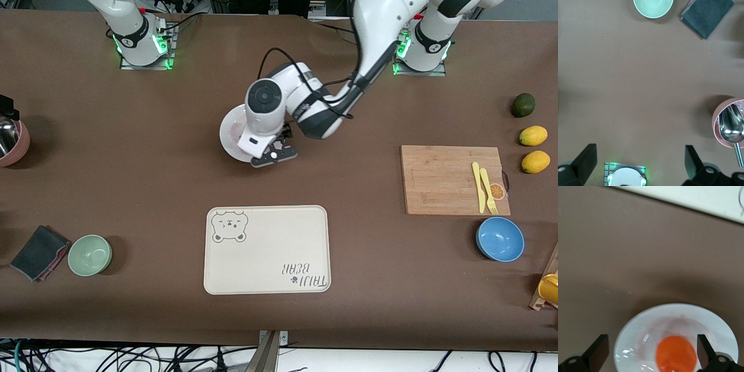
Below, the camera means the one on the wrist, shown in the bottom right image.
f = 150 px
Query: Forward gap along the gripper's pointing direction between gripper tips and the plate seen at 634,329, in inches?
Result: Along the tool axis, the plate seen at 634,329 sits beyond the tool tip by 3.7 inches.
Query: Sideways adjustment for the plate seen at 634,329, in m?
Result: Relative to the jaws, the side-to-side position of the plate seen at 634,329 is 0.038 meters to the left.
